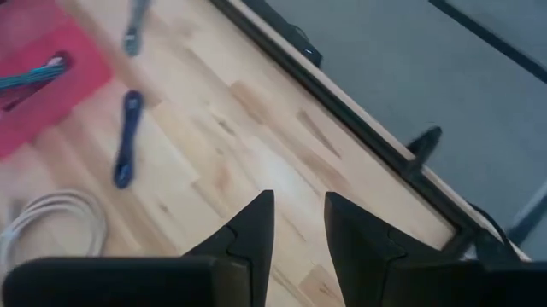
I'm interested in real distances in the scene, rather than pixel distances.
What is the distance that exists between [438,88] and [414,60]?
207mm

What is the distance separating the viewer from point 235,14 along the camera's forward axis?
1.704 feet

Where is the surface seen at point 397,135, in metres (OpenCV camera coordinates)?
(0.625, -0.099, 1.404)

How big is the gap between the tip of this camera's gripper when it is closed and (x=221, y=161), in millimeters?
348

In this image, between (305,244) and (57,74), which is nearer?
(305,244)

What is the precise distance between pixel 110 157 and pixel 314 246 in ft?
1.147

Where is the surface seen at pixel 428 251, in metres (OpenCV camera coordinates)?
(0.035, 0.022, 0.063)

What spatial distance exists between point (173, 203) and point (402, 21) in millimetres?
1744

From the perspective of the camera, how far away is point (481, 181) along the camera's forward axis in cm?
133.6

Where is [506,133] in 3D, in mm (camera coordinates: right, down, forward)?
(1194, -109, 1412)

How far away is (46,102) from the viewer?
0.424 m

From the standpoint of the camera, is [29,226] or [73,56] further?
[73,56]

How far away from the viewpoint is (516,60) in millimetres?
1547

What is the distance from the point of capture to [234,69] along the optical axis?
1.628ft

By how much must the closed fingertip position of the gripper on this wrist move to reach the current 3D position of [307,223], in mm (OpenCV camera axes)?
(40, 85, 306)

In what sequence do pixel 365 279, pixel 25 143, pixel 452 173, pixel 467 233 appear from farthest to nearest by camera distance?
pixel 452 173 → pixel 25 143 → pixel 467 233 → pixel 365 279

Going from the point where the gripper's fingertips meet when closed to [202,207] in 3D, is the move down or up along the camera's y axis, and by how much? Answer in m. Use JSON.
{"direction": "down", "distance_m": 0.062}

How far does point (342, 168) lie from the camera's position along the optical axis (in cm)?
44.2

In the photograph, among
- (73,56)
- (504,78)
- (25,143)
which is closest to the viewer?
(25,143)

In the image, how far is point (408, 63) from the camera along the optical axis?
1.540 metres

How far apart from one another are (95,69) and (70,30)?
14.4 centimetres

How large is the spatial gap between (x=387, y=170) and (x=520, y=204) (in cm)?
132.7

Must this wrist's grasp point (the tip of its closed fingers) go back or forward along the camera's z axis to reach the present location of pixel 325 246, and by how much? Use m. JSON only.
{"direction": "forward", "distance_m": 0.297}

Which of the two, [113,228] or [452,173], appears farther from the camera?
[452,173]

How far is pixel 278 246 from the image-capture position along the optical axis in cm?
40.5

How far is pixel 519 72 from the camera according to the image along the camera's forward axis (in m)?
1.526

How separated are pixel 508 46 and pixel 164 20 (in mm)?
1907
